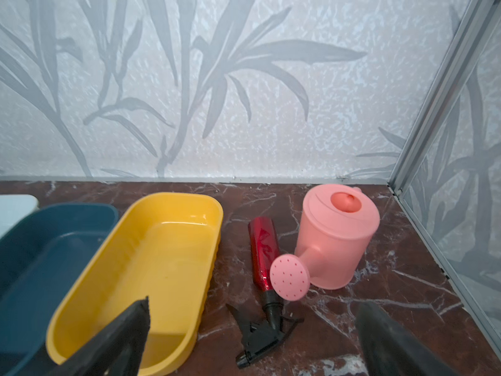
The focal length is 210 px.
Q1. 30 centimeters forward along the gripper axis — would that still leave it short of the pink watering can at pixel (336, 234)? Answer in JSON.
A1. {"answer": false}

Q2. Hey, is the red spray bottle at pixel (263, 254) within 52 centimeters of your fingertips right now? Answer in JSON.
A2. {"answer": true}

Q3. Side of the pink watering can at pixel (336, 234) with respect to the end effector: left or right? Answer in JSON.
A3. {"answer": "right"}

